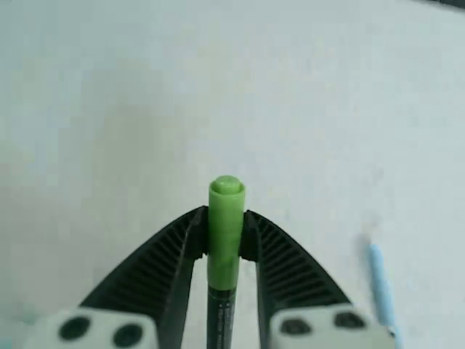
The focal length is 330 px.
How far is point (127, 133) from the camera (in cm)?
32.9
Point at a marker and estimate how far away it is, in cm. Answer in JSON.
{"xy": [227, 199], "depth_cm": 12.0}
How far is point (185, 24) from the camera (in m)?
0.344
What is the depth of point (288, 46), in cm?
33.4
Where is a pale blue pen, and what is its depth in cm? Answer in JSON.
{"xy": [380, 286], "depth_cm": 28.9}
